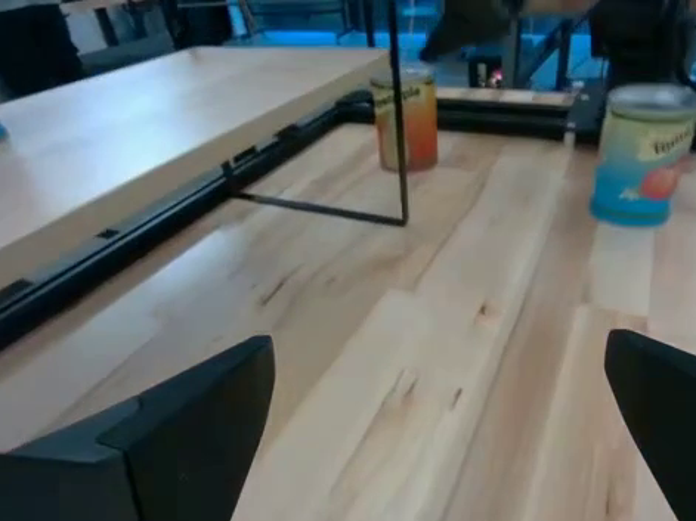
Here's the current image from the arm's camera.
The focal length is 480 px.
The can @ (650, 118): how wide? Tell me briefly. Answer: Around 6.7 cm across.
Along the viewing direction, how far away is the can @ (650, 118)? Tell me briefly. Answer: Looks like 34.8 cm.
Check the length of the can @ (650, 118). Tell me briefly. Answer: 11.0 cm end to end.
